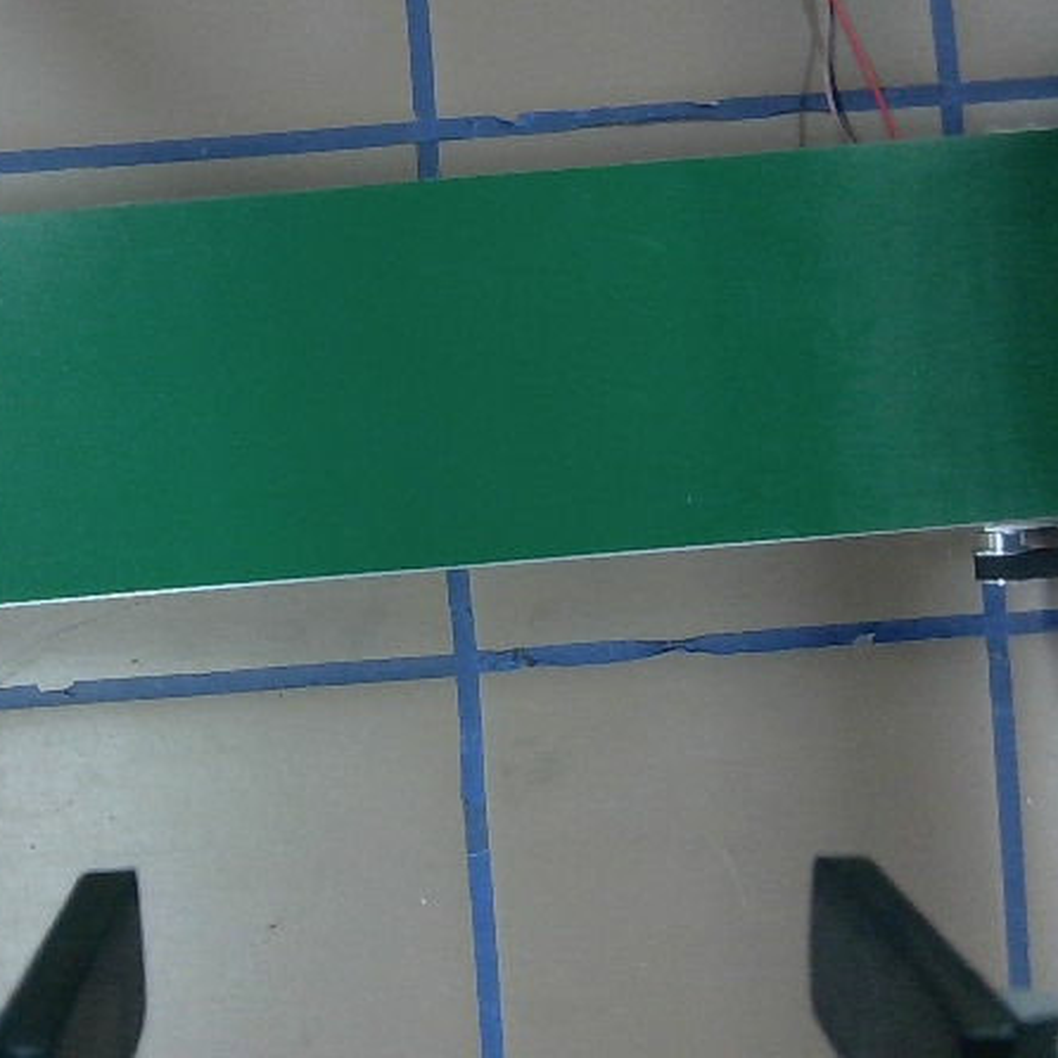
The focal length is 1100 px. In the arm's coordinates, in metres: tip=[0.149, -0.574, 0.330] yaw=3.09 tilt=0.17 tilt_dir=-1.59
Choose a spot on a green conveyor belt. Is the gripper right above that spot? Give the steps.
Green conveyor belt: pixel (383, 418)
Where the gripper would land: (422, 673)
Offset right in the picture ~ -0.015 m
Offset up in the picture ~ 0.103 m
Picture right, in the arm's axes = (cos(yaw), sin(yaw)) = (cos(3.09), sin(3.09)) = (-0.999, 0.052)
Picture up, in the arm's axes = (-sin(yaw), cos(yaw)) = (-0.052, -0.999)
Move = offset right * picture right + offset up * picture up = -0.015 * (-0.999, 0.052) + 0.103 * (-0.052, -0.999) = (0.010, -0.104) m
Target = tip + move = (0.149, -0.574) + (0.010, -0.104) = (0.159, -0.678) m
Distance to move = sqrt(0.010**2 + (-0.104)**2) = 0.104 m
Lined up (within 0.02 m)? 0.104 >= 0.02, so no
